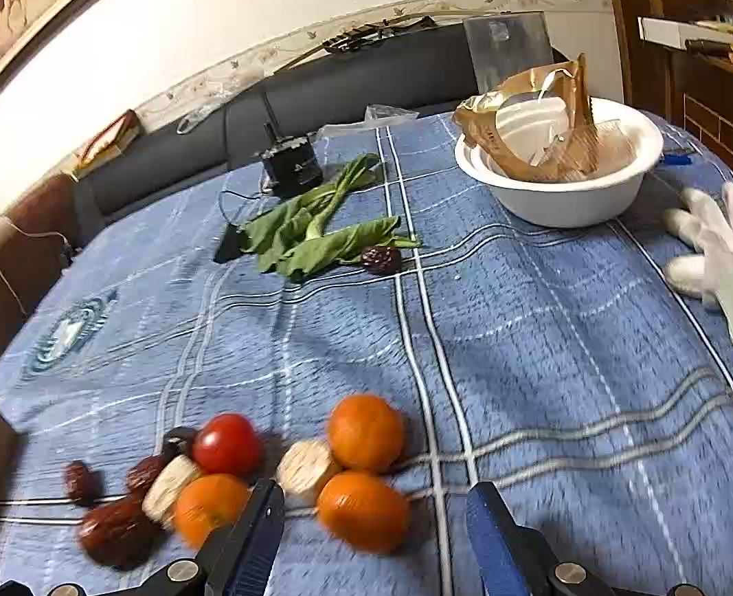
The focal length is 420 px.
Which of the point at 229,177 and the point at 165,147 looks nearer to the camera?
the point at 229,177

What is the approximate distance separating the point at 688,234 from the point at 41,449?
49.2 cm

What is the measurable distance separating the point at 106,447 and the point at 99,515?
0.085 metres

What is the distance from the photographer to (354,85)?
114.6 cm

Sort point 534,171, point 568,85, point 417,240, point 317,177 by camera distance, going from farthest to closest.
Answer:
point 317,177, point 417,240, point 534,171, point 568,85

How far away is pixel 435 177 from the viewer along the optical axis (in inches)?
15.25

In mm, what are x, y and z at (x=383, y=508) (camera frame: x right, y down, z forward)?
(6, 69, 127)

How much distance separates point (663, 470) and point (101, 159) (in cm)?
184.8

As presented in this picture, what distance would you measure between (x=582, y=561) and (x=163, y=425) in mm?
230

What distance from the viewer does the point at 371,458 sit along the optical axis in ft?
0.503

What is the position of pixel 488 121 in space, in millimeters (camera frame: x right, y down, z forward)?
(79, -121, 258)

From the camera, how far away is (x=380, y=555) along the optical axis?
0.135m

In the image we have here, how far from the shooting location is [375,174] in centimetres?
42.5

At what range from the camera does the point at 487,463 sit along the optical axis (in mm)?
152

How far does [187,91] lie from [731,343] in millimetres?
1738

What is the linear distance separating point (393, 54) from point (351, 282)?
1113 mm

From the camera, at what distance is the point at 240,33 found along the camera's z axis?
50.12 inches

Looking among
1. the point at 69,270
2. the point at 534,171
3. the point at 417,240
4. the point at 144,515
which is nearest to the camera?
the point at 144,515

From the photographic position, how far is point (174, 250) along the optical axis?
0.458 m

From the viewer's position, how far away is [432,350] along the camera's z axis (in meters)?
0.208

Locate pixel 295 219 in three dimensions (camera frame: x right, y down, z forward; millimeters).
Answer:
(-61, -70, 364)

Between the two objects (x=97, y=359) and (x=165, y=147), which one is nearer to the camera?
(x=97, y=359)

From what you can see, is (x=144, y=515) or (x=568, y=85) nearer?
(x=144, y=515)
